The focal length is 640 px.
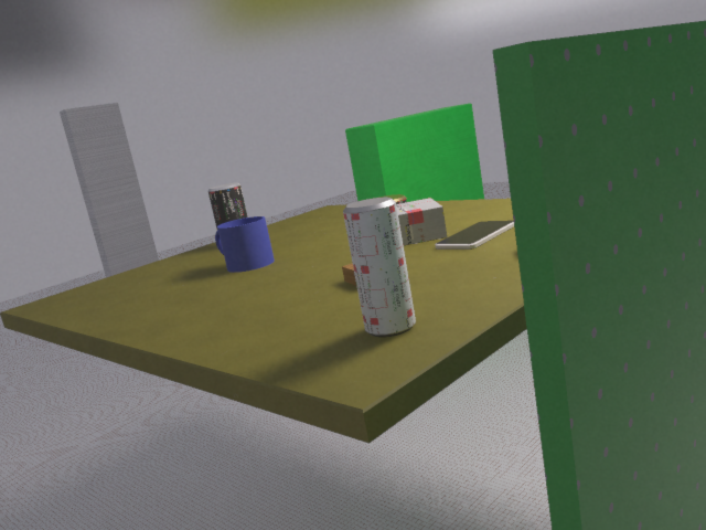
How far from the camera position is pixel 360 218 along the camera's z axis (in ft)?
2.023

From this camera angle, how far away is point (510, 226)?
39.65 inches

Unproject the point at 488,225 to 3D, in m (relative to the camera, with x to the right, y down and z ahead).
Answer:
(0.215, -0.062, 1.023)

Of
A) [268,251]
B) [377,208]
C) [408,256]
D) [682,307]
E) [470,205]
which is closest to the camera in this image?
[682,307]

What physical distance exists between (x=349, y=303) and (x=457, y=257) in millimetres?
197

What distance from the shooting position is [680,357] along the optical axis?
1.602ft

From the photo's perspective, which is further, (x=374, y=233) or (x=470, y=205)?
(x=470, y=205)

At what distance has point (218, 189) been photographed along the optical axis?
49.78 inches

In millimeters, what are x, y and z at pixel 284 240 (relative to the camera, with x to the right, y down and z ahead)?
(-136, -49, 1273)

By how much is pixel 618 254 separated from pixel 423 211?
24.74 inches

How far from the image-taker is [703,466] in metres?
0.540

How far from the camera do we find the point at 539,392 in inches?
14.52

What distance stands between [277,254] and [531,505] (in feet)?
2.681

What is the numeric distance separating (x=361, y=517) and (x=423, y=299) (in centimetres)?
93.7

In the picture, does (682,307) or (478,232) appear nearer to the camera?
(682,307)

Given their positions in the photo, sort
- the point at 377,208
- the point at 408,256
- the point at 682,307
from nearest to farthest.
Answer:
the point at 682,307
the point at 377,208
the point at 408,256

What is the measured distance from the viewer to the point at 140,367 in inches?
30.12

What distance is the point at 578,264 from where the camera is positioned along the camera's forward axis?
0.361m

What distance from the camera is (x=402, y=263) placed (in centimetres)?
63.7

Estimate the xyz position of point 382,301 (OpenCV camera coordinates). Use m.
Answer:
(0.029, 0.036, 0.634)

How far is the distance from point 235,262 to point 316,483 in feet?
2.770

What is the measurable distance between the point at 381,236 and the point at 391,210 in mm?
28

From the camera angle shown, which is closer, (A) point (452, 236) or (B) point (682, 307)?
(B) point (682, 307)
